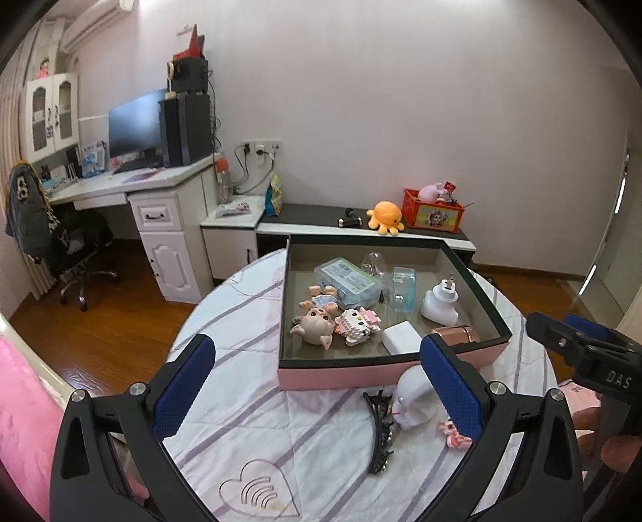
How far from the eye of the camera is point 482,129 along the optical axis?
1090 mm

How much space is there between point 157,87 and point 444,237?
1972 mm

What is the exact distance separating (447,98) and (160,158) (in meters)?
1.699

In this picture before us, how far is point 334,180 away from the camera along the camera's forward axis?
1.379m

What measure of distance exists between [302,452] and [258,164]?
1.406 metres

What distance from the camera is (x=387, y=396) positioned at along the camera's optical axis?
0.232m

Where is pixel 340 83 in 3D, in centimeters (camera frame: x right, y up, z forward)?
(13.4, 96.3, 105.7)

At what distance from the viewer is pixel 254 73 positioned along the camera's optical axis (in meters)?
1.028

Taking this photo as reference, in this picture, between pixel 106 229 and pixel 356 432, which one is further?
pixel 106 229

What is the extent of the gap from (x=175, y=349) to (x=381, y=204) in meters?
1.137

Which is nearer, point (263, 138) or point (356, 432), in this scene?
point (356, 432)

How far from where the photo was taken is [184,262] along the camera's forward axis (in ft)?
3.622

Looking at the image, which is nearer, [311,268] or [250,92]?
[311,268]

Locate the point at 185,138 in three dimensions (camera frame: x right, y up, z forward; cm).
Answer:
(-61.5, 59.7, 94.9)

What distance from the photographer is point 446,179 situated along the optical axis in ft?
4.306

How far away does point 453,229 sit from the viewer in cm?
126.5

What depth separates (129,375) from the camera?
2.795ft

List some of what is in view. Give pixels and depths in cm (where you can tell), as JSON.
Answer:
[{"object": "black hair clip", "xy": [381, 434], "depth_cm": 18.9}, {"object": "office chair", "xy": [76, 249]}, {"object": "monitor", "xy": [137, 132], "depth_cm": 104.7}, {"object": "pink tray", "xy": [361, 374], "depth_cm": 22.2}, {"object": "white charger", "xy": [401, 339], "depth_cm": 26.7}, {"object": "pig doll", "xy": [315, 319], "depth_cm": 27.2}]
